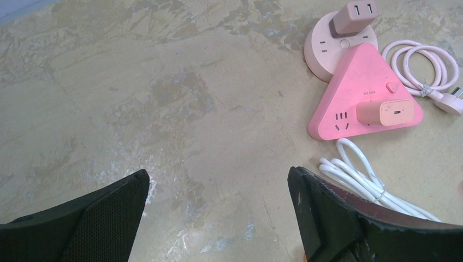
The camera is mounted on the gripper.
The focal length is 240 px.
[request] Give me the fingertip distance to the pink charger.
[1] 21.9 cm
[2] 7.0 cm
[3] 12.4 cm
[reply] 1
